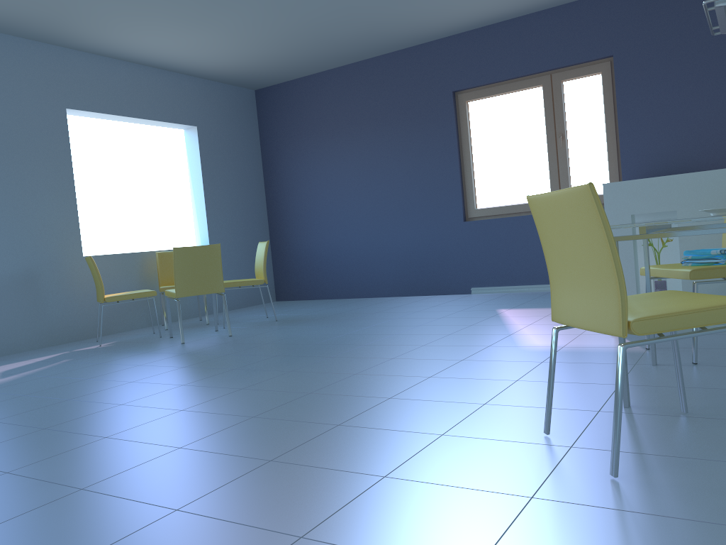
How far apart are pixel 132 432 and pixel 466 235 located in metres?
4.37

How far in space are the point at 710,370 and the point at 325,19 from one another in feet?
13.7

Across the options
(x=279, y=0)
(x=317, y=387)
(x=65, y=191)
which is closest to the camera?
(x=317, y=387)

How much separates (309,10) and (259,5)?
42 centimetres

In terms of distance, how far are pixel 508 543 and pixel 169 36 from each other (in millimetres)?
5204

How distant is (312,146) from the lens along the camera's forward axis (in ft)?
23.1

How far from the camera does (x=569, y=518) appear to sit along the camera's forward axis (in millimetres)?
1309

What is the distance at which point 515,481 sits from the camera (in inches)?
60.0

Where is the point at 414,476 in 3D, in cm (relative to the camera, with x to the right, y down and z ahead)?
(13, 52, 162)

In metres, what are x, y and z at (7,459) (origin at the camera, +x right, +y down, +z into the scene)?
(-1.19, 0.63, 2.11)

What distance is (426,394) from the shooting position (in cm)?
245

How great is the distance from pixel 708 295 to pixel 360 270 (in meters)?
5.22

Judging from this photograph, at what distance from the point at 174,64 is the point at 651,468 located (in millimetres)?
5831

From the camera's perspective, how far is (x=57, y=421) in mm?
2575

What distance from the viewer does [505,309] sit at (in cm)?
475

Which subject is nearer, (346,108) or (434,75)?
(434,75)

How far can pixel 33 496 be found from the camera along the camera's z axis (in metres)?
1.73

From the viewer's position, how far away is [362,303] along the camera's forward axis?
20.6ft

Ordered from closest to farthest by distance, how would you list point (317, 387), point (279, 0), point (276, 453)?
point (276, 453) → point (317, 387) → point (279, 0)

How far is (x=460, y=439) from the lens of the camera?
187cm

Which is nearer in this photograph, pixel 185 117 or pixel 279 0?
pixel 279 0

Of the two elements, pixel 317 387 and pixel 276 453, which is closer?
pixel 276 453

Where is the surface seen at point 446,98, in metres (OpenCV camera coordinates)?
(0.81, -1.70, 6.12)
